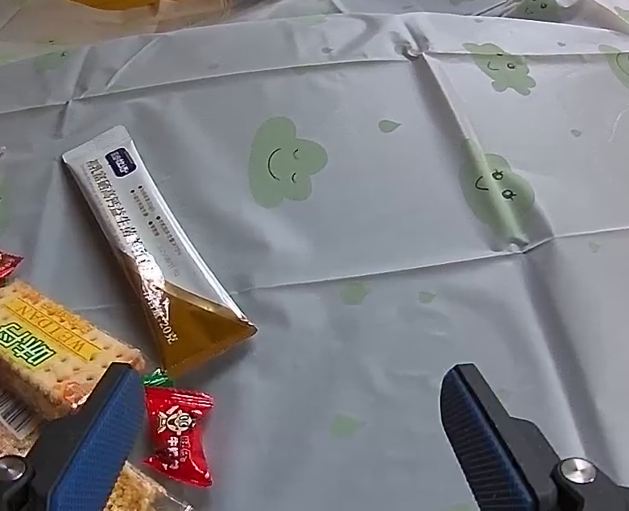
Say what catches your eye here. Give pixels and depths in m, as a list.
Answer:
- cracker pack [45,357]: 0.178 m
- red candy [180,434]: 0.181 m
- table [464,172]: 0.274 m
- long white-and-gold sachet [158,253]: 0.233 m

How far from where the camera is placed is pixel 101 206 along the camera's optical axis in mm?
249

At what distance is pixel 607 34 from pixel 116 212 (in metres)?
0.437

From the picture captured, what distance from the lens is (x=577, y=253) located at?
0.792 feet

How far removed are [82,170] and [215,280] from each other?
0.378ft

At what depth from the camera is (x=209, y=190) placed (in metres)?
0.268

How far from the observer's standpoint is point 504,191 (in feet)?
0.875

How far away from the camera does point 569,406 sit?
0.646 ft

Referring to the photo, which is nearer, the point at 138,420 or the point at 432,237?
the point at 138,420

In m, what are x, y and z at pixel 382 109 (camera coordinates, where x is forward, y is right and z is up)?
(0.303, 0.044, 0.092)

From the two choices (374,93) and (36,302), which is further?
(374,93)

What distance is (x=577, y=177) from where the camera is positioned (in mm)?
272

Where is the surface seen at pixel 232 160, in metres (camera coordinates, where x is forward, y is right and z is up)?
(0.280, -0.047, 0.055)

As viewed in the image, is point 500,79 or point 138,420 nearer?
point 138,420

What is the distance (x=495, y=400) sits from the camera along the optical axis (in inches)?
3.75

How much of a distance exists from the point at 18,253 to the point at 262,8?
51.1cm

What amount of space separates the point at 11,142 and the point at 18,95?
5.4 cm

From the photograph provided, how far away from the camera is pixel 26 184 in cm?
27.0
